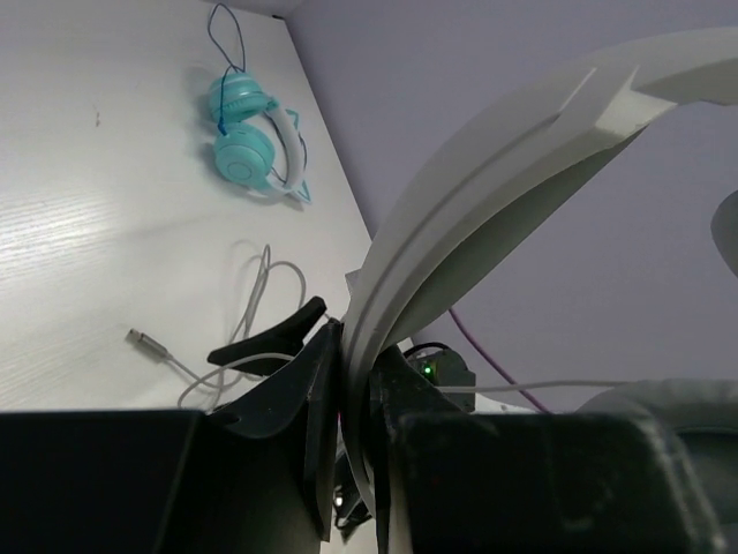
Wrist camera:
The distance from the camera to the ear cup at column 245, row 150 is 24.0 inches.
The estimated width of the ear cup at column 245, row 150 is 3.1 inches.
